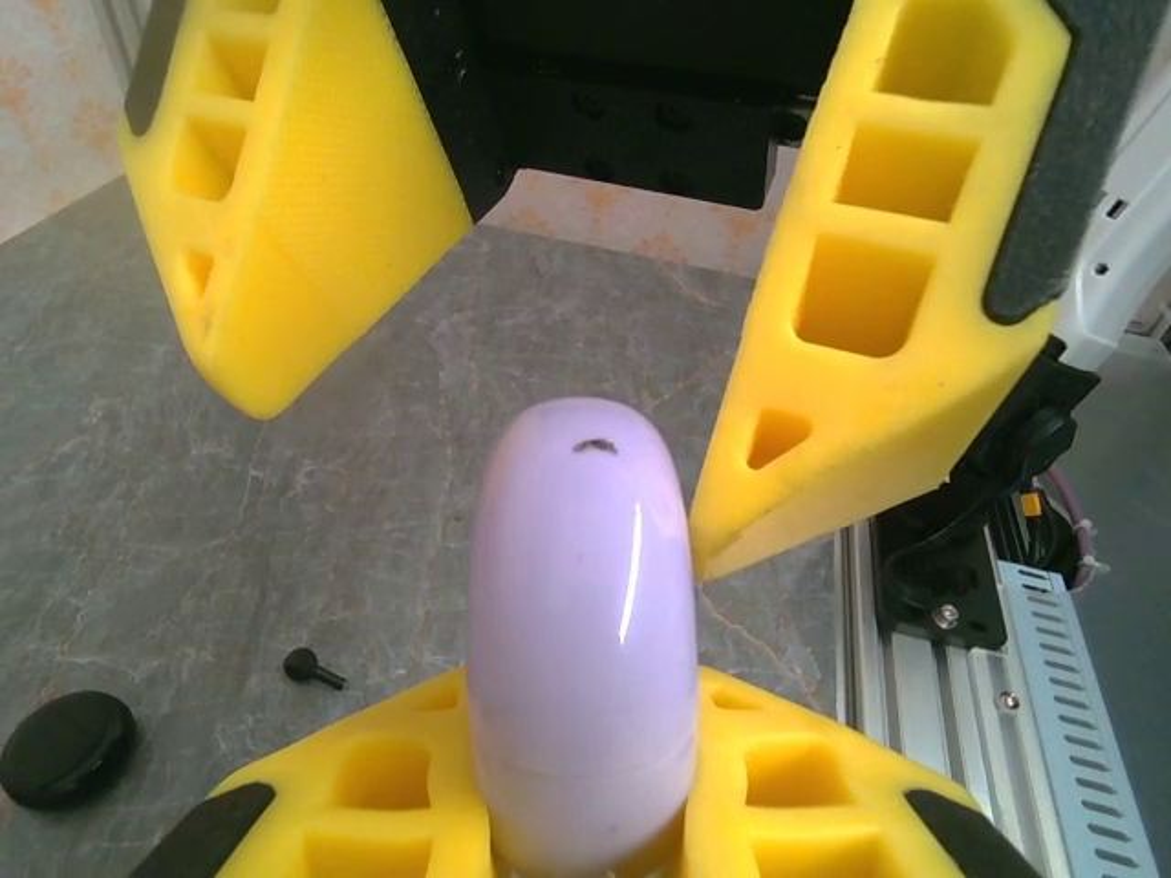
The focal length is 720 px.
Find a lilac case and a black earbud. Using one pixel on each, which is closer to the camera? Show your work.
Lilac case: at (582, 604), depth: about 5.6 cm
Black earbud: at (313, 668), depth: about 35.0 cm
Compare the depths: 5.6 < 35.0
Closer to the camera: lilac case
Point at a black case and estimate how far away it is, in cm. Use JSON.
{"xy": [66, 747], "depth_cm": 30.3}
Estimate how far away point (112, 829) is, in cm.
29.9
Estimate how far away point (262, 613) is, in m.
0.378
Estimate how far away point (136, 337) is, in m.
0.532
